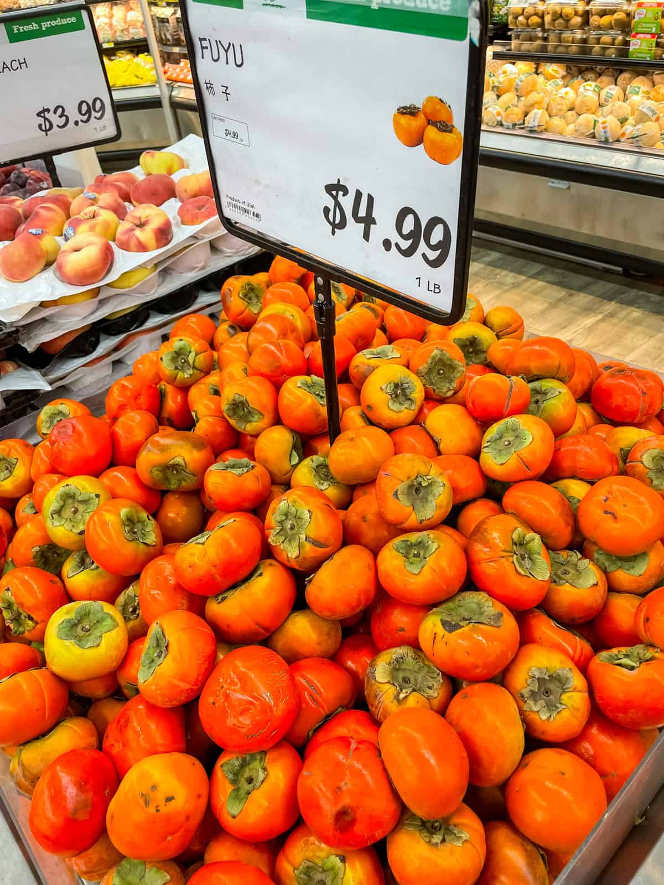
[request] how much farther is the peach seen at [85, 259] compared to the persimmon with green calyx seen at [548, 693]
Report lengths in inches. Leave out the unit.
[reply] 25
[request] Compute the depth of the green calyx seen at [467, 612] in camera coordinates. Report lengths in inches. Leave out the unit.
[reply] 23
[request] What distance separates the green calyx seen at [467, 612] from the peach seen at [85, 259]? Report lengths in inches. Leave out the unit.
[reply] 34
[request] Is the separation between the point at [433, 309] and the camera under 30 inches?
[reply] Yes.
